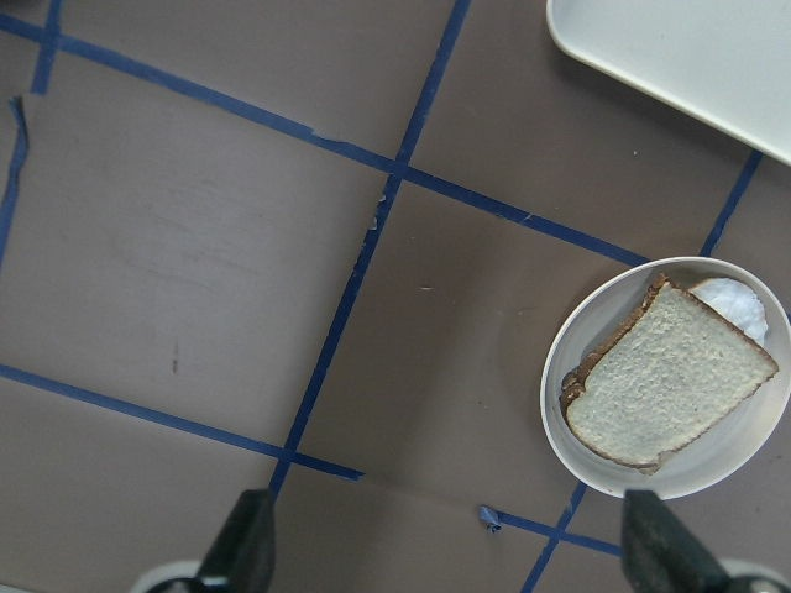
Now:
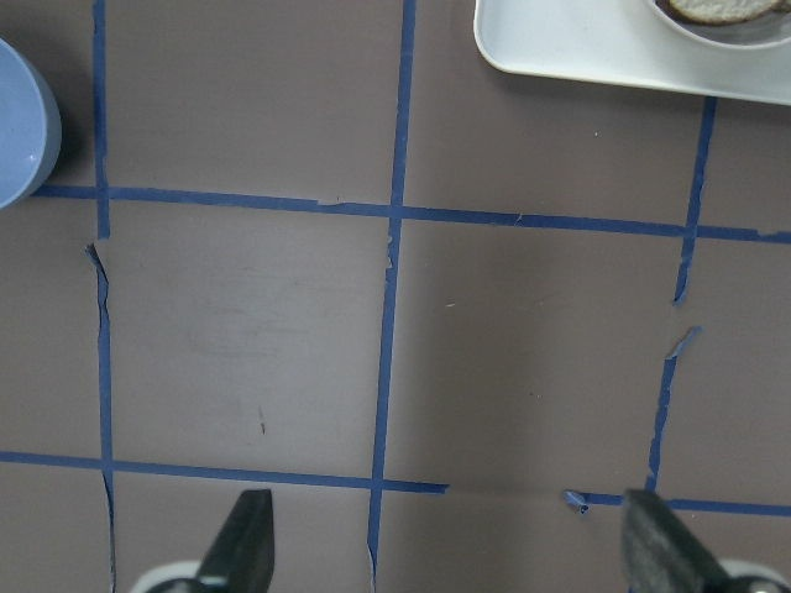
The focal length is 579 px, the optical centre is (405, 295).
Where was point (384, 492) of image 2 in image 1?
[293, 465]
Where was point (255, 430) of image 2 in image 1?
[165, 366]
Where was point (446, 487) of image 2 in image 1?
[361, 475]
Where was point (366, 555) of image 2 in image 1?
hidden
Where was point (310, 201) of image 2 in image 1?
[305, 128]
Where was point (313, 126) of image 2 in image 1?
[334, 41]
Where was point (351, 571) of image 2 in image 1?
hidden
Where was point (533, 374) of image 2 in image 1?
[487, 383]
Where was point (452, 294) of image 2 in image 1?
[431, 278]
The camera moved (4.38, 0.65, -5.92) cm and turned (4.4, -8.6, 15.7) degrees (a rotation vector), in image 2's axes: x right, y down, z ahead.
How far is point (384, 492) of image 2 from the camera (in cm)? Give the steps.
In image 1: (293, 465)
Lens distortion: small
With the camera's turn undone = (293, 465) rotated by (-4.4, 8.6, -15.7) degrees = (435, 524)
Disparity in x = 435 − 384 = 51 px
Pixels from centre = 435 − 405 = 30 px
Depth = (focal length × move right − pixels from centre × move ahead) / disparity = (579 × 4.38 − 30 × (-5.92)) / 51 = (2536.02 − (-177.6)) / 51 = 2713.62 / 51 = 53.2 cm
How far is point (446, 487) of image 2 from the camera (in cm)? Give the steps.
In image 1: (361, 475)
Lens distortion: small
With the camera's turn undone = (361, 475) rotated by (-4.4, 8.6, -15.7) degrees = (505, 519)
Disparity in x = 505 − 446 = 59 px
Pixels from centre = 505 − 405 = 100 px
Depth = (focal length × move right − pixels from centre × move ahead) / disparity = (579 × 4.38 − 100 × (-5.92)) / 59 = (2536.02 − (-592)) / 59 = 3128.02 / 59 = 53.0 cm
